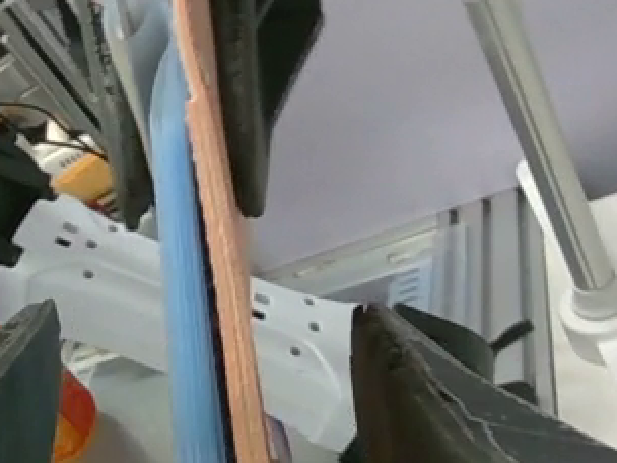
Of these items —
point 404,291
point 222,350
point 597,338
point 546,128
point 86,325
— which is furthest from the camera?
point 404,291

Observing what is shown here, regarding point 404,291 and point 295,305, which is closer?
point 295,305

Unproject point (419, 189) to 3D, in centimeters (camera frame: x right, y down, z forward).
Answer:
(9.3, -3.6, 77.5)

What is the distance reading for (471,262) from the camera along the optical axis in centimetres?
71.3

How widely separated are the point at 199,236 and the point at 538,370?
1.719 feet

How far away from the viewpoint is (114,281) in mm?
423

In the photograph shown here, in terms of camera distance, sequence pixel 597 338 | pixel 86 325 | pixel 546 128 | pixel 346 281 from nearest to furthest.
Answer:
pixel 86 325, pixel 546 128, pixel 597 338, pixel 346 281

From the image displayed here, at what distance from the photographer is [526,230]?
70.8 centimetres

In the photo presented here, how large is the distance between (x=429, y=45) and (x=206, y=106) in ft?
1.978

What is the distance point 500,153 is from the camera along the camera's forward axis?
0.738 metres

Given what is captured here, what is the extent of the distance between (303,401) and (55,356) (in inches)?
12.17

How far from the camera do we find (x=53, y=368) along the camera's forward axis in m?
0.136

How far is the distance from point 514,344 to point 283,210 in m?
0.277

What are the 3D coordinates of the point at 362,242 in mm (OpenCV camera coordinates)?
(47, 10, 814)

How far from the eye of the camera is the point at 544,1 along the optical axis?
64.5 cm

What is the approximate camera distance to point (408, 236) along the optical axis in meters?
0.784

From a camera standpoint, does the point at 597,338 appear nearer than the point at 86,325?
No

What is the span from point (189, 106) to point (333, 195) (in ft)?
2.272

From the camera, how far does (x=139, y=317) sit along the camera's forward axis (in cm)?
42.5

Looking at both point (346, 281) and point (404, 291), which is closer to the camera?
point (404, 291)

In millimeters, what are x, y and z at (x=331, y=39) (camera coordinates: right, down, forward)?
(17, -151, 696)

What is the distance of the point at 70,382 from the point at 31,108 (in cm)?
25.5

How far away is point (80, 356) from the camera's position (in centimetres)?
92.0
